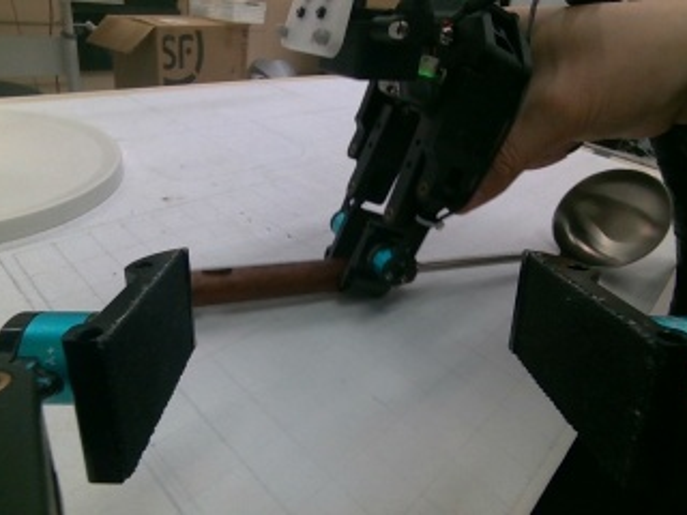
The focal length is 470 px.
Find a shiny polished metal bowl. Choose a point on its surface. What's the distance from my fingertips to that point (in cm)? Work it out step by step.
Where the fingertips would meet: pixel (349, 288), depth: about 11.4 cm
Shiny polished metal bowl: pixel (610, 217), depth: about 30.8 cm
Forward = object depth - fingertip depth = 30.8 - 11.4 = 19.4 cm
Right of the fingertips: about 19.1 cm
Down from the fingertips: about -3.4 cm
Total distance = sqrt(forward^2 + right^2 + down^2) = sqrt(19.4^2 + 19.1^2 + (-3.4)^2) = 27.4 cm
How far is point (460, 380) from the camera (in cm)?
20.6
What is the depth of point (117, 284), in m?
0.23
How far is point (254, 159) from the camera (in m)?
0.39
